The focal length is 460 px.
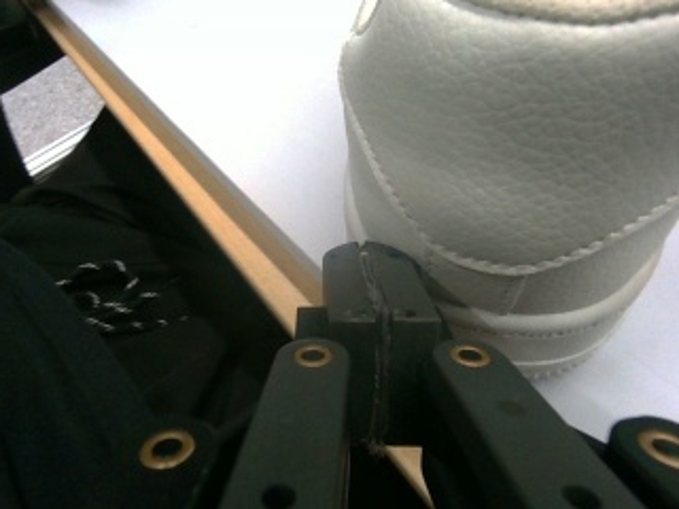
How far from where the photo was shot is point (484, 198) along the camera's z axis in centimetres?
7.4

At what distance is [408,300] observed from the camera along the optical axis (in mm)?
82

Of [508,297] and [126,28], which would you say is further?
[126,28]

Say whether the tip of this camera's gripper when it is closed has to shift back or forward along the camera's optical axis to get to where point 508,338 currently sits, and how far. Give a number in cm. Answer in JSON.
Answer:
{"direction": "back", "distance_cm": 1.9}

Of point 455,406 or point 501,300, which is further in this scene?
point 501,300

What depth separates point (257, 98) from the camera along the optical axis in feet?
0.703

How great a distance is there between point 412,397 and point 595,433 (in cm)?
7.4

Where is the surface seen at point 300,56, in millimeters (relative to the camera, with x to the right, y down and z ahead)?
(-20, -98, 227)

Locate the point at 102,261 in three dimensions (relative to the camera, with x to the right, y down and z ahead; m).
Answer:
(-0.141, 0.004, 0.268)

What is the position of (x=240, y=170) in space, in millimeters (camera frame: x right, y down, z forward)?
(-41, -35, 191)

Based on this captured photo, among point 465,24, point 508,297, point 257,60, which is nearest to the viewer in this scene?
point 465,24

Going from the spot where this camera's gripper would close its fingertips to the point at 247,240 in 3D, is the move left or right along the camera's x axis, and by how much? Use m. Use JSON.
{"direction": "left", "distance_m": 0.042}

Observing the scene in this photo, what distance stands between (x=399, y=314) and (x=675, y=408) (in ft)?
0.314

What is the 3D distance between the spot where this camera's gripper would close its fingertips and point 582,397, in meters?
0.072

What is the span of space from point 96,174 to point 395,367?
336mm

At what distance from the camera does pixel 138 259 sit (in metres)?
0.276

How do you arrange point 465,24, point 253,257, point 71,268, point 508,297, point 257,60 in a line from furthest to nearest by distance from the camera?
point 71,268
point 257,60
point 253,257
point 508,297
point 465,24

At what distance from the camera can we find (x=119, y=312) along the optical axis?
246 millimetres

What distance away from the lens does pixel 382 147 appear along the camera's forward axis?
0.080 m

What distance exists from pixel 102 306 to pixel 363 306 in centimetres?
21.1

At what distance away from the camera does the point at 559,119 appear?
2.46 inches

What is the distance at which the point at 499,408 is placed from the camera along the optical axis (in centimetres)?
6.0

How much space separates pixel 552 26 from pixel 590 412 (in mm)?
107

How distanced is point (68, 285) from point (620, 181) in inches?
10.31

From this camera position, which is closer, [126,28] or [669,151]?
[669,151]

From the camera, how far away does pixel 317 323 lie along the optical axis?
0.085 m

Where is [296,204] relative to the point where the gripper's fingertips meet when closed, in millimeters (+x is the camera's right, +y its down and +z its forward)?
(-21, -26, 65)
